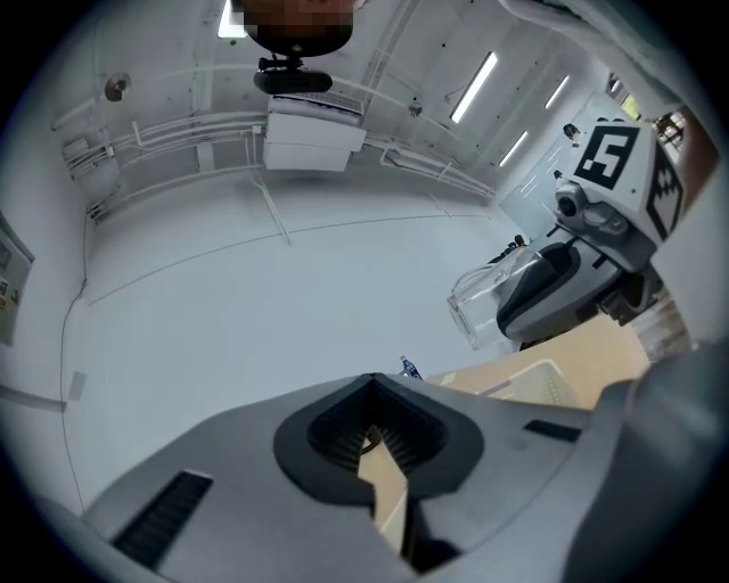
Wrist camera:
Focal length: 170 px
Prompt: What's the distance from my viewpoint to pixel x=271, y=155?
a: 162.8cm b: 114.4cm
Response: b

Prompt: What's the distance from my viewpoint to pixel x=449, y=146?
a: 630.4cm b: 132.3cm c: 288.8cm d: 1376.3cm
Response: c

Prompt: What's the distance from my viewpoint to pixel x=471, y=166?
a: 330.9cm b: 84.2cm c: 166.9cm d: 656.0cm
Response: a

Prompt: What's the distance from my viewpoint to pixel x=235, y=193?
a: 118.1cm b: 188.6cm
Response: a

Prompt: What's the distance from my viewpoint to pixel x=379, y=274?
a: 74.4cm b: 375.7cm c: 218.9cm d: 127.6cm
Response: d

